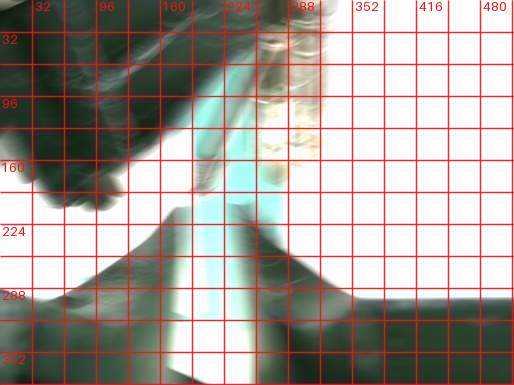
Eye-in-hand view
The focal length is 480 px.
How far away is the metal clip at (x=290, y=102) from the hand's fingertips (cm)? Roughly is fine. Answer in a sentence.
The metal clip at (x=290, y=102) is located 6 cm from the end effector's fingertips.
